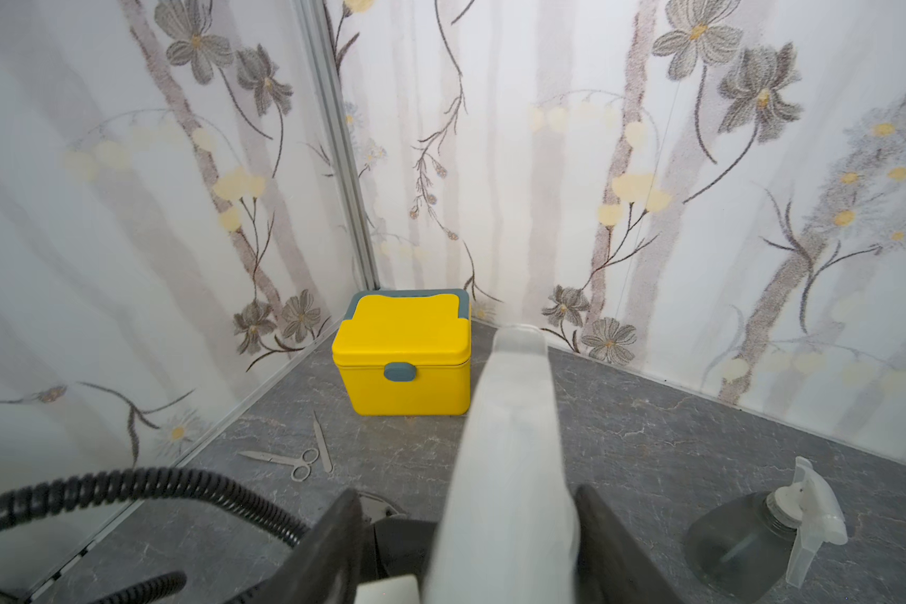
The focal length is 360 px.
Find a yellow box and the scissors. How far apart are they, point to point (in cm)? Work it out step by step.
Yellow box: at (402, 341), depth: about 55.2 cm
Scissors: at (261, 456), depth: about 58.6 cm
Offset across the image: about 29.7 cm
Depth offset = 58.6 - 55.2 = 3.4 cm
Total distance = sqrt(offset across the image^2 + depth offset^2) = sqrt(29.7^2 + 3.4^2) = 29.9 cm
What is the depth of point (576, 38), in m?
0.49
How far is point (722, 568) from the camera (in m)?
0.41
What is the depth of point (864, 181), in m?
0.43
